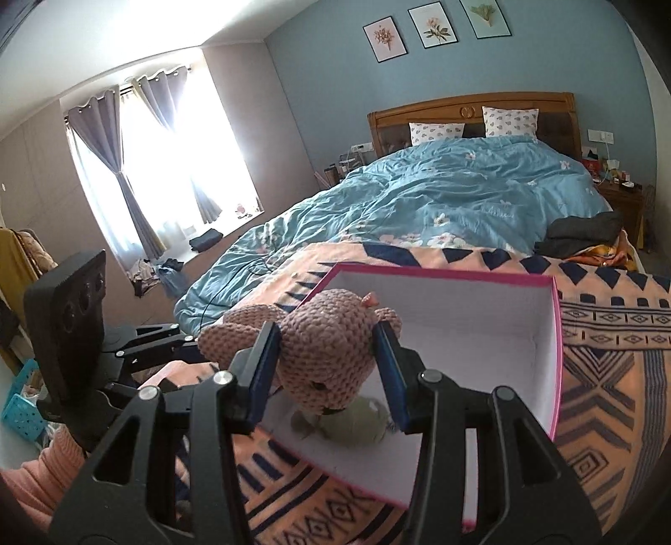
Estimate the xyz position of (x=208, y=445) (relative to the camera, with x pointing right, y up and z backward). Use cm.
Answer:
(-2.9, -4.6, -4.8)

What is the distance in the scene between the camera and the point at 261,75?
7.034 feet

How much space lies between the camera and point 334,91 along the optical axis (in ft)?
6.704

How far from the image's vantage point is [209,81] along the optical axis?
1809mm

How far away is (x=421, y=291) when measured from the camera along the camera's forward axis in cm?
30.3

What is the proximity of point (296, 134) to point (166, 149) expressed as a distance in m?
1.381

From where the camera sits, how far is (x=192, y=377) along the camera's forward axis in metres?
0.397

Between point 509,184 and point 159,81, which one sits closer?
point 509,184

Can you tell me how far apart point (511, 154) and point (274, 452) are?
5.096 feet

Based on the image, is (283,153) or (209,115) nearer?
(209,115)

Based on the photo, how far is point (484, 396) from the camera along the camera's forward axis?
2.52 inches

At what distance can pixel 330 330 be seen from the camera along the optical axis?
10.7 cm

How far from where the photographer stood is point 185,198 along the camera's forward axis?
82.03 inches

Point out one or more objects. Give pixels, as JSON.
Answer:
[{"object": "open pink box", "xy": [555, 335]}]

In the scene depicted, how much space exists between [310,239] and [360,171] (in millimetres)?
896

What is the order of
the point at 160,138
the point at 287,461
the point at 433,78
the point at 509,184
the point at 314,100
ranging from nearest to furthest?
the point at 287,461
the point at 509,184
the point at 433,78
the point at 160,138
the point at 314,100

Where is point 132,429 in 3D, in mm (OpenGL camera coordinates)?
(-58, -50, -49)

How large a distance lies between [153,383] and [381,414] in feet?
1.520
